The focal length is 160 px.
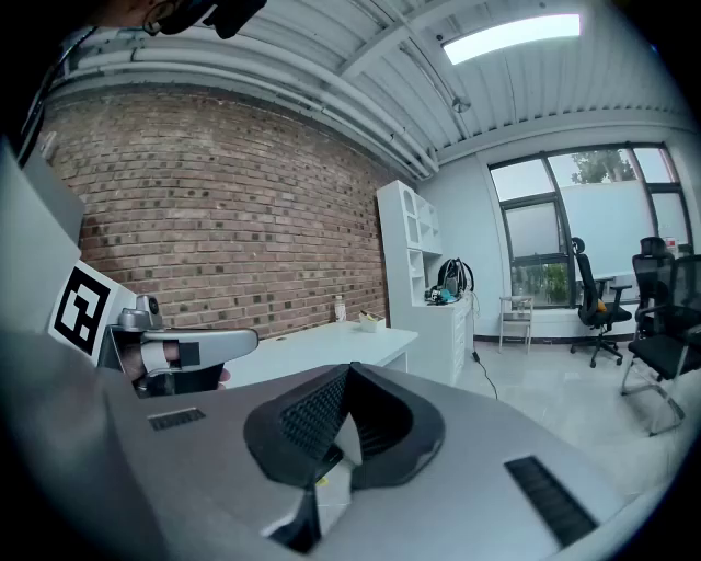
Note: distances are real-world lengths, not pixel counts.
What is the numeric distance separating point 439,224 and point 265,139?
234.3 centimetres

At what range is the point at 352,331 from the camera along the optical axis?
88.7 centimetres

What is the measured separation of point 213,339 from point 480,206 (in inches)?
108.55

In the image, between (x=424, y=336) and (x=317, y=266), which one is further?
(x=424, y=336)

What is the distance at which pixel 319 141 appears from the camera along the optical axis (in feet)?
3.82

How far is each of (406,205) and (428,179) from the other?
1359 millimetres

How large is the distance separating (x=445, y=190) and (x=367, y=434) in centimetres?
288.2

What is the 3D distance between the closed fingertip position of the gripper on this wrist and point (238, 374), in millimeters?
592

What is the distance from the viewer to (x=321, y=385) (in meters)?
0.08

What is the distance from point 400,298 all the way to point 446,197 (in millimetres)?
1841

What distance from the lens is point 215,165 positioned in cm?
66.3

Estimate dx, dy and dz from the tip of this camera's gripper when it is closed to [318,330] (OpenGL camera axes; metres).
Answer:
(-0.192, -0.236, -0.859)

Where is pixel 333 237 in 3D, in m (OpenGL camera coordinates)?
(-0.135, 0.341, -1.222)

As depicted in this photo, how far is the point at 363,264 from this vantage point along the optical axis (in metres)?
1.42

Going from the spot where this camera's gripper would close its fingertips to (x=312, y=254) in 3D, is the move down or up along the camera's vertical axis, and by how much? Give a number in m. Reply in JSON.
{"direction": "up", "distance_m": 0.239}

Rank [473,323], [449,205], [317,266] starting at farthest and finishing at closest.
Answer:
[449,205] > [473,323] > [317,266]

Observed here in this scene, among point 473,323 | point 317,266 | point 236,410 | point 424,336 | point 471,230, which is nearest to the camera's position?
point 236,410

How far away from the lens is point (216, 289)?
2.287 feet

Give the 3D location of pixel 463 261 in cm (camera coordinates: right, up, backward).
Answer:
(155.4, 29.1, -203.1)

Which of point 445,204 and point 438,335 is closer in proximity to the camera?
point 438,335

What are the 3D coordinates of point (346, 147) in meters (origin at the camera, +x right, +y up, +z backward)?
(-0.047, 1.349, -1.390)

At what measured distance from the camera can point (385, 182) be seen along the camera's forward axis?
177.6 centimetres

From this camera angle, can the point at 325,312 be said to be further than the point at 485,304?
No

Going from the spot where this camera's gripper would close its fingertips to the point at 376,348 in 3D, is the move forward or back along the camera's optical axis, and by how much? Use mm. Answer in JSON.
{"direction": "forward", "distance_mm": 525}

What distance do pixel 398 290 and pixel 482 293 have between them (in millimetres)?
1398

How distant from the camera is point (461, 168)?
74.92 inches

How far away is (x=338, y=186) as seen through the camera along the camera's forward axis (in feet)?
4.21
